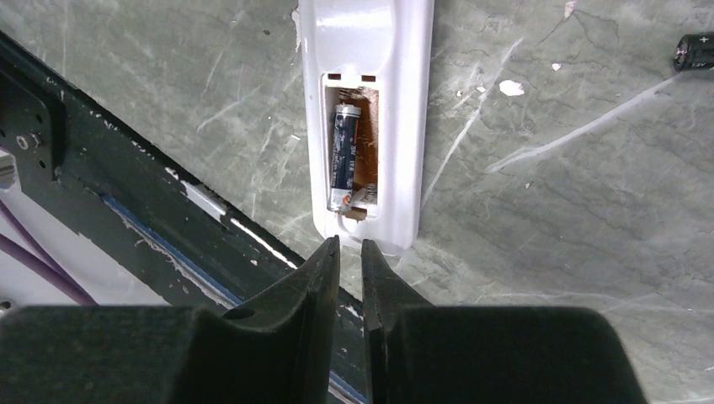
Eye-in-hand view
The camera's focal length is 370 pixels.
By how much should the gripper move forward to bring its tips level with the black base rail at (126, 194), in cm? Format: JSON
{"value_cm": 8.3}
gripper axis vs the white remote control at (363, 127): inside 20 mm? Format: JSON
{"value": false}
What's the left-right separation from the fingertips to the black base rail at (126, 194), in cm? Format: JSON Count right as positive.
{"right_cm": -15.9}
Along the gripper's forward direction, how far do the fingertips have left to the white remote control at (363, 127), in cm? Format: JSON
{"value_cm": 3.1}
